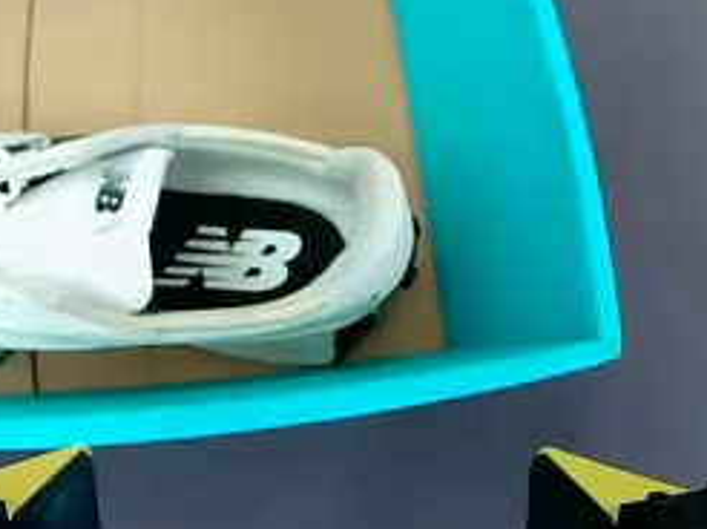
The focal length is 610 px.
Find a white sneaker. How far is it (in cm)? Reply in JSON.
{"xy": [239, 242], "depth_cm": 25.5}
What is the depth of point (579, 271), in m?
0.19
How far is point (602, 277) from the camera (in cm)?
18.0
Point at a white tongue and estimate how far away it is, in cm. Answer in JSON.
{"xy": [76, 237], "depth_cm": 18.6}
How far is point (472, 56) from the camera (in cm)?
24.9
